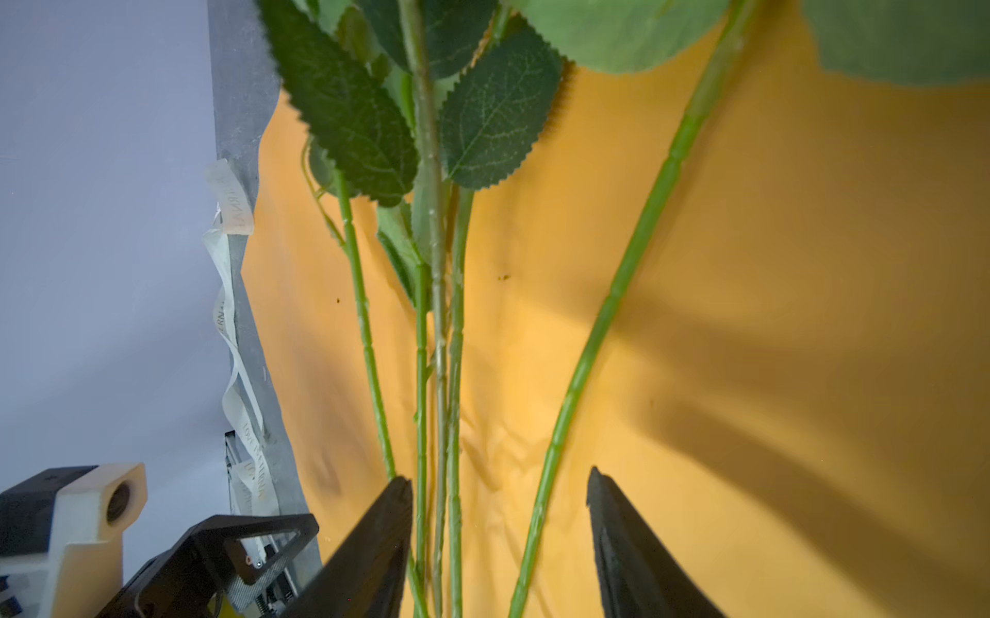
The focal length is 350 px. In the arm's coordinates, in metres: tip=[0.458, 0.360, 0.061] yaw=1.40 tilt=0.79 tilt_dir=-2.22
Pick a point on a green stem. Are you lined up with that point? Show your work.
Green stem: pixel (459, 595)
Spot straight below the gripper: (571, 435)
Offset right in the picture: about -0.064 m
Offset up in the picture: about -0.106 m
Picture right, in the arm's axes = (cos(yaw), sin(yaw)) = (cos(1.40), sin(1.40)) = (0.170, 0.985)
Picture up, in the arm's axes = (-sin(yaw), cos(yaw)) = (-0.985, 0.170)
Move = offset right * picture right + offset up * picture up = -0.064 * (0.170, 0.985) + (-0.106) * (-0.985, 0.170) = (0.094, -0.081) m
Goal = tip + move = (0.458, 0.360) + (0.094, -0.081) = (0.552, 0.279) m
Distance to move = sqrt(0.094^2 + (-0.081)^2) = 0.124 m
Lined up (within 0.02 m)? 0.124 >= 0.02, so no
